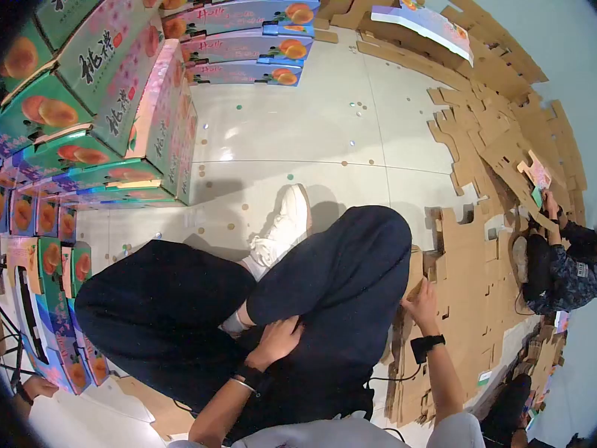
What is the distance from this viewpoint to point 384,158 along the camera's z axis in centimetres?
63.7

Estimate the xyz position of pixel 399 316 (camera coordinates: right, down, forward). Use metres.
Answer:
(0.275, 0.257, 0.550)

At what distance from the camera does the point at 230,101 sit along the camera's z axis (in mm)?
568

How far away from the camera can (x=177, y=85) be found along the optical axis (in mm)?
323

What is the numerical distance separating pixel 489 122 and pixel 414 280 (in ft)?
3.313

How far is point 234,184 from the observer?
543mm

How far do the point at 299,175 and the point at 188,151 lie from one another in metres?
0.289

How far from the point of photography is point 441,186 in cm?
67.5

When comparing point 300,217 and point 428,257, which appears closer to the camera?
point 300,217

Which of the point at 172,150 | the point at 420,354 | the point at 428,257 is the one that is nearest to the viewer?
the point at 172,150

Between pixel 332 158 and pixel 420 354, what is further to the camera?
pixel 332 158

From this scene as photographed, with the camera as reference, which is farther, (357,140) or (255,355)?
(357,140)

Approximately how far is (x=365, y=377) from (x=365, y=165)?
1.827 feet

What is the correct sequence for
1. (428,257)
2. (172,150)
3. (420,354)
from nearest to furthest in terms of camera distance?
1. (172,150)
2. (420,354)
3. (428,257)

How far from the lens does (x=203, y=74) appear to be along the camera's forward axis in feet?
1.679

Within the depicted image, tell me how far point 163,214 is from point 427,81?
1125 mm

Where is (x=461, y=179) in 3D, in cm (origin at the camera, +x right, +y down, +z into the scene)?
(61.9, -16.9, 70.3)

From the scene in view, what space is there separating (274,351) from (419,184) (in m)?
0.631

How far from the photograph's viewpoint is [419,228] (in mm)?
633

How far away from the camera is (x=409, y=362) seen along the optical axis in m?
0.510

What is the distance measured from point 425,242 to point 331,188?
341mm

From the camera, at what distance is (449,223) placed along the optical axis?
2.007 feet

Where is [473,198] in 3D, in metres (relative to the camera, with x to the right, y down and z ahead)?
(0.693, -0.098, 0.712)
